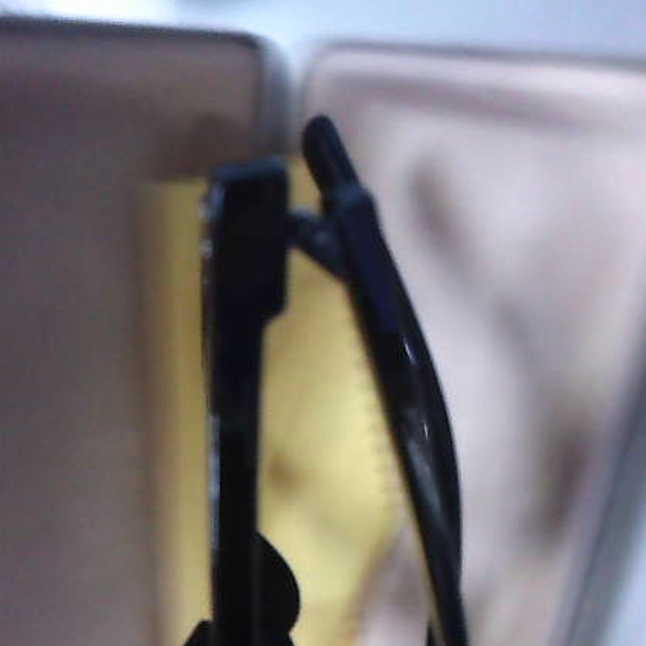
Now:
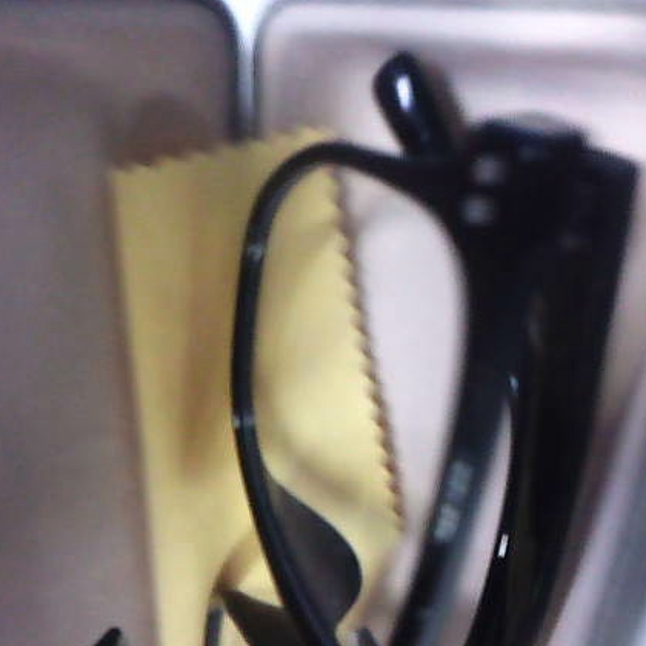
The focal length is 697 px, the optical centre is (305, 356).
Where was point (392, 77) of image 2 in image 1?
moved
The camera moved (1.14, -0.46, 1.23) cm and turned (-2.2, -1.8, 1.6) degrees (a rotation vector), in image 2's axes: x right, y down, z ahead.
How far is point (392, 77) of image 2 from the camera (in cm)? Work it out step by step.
In image 1: it moved, so can't triangulate
Depth by eye ≈ 9.1 cm
